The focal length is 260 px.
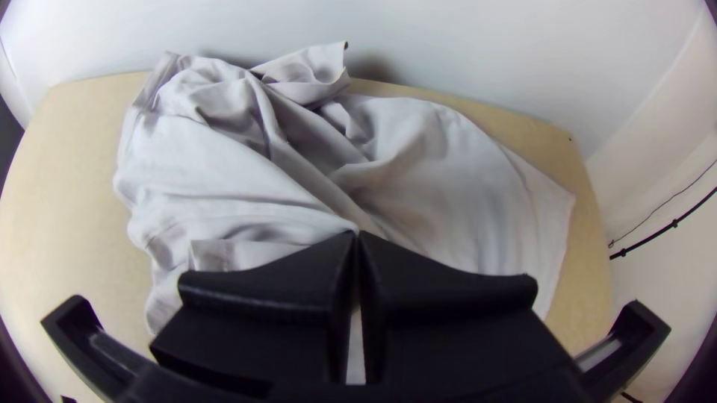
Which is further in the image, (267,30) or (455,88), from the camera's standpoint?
(455,88)

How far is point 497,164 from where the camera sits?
243mm

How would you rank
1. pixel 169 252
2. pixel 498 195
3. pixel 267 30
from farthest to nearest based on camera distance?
1. pixel 267 30
2. pixel 498 195
3. pixel 169 252

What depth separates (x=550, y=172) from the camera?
28.2 centimetres

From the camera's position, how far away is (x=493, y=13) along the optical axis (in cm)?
23.7

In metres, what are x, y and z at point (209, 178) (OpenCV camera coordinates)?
(-0.117, 0.007, 0.180)

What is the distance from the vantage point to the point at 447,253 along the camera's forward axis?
0.197m

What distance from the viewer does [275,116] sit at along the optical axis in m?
0.217

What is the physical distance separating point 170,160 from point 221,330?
0.223 m

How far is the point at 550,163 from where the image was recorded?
29.0cm

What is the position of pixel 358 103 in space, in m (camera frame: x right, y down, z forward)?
(0.001, -0.069, 0.260)

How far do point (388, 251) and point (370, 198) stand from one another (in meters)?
0.135

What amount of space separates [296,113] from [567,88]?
16.98 inches

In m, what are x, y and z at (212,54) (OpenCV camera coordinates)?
(-0.210, -0.169, 0.303)

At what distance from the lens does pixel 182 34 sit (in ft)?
0.862

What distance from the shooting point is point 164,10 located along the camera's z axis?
22.1cm

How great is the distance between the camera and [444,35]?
0.913 ft

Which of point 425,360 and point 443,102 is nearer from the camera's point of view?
point 425,360

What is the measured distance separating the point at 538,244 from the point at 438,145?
0.161 metres

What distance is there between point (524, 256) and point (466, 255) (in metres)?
0.081

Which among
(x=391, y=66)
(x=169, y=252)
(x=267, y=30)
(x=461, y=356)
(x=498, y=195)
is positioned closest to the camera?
(x=461, y=356)

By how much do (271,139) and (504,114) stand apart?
314mm

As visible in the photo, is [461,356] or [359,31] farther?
[359,31]
